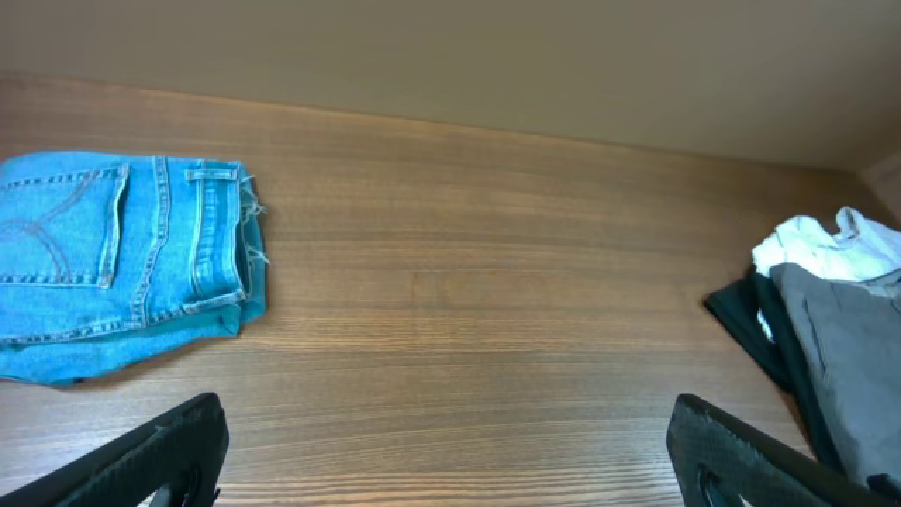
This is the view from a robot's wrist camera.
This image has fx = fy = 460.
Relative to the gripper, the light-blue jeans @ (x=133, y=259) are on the left.
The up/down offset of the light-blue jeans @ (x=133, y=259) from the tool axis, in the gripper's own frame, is 11.5 centimetres down.
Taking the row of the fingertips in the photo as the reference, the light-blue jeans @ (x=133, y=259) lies above it.
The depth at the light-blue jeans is 41.7 centimetres.
